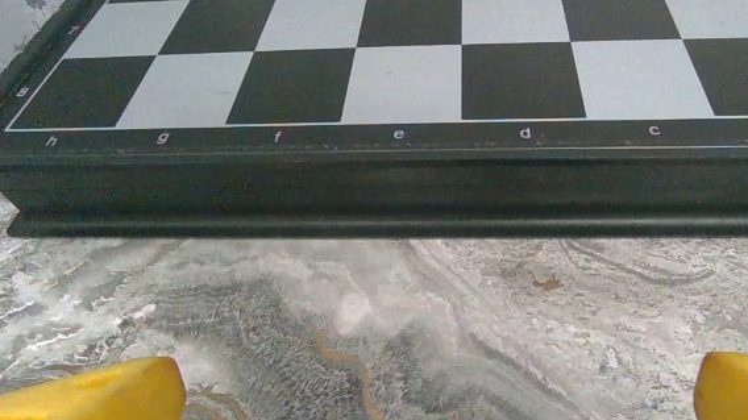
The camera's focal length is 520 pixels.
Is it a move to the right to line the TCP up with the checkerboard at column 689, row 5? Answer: Yes.
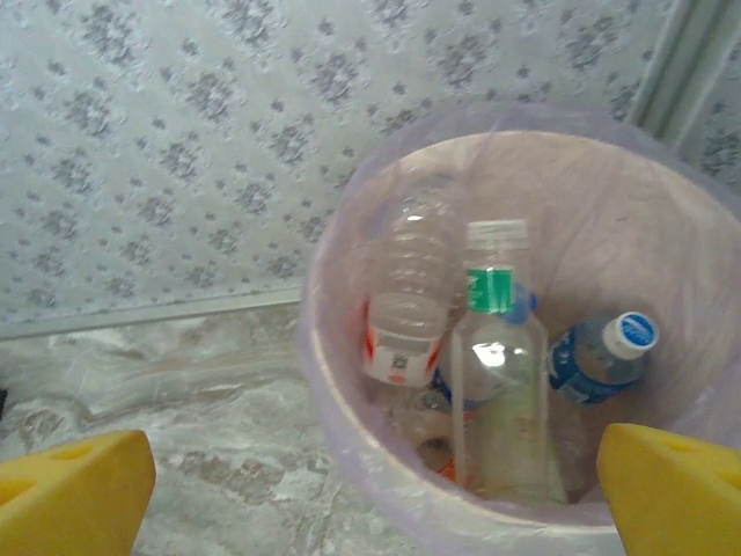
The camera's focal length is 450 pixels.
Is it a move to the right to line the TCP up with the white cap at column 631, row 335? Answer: Yes.
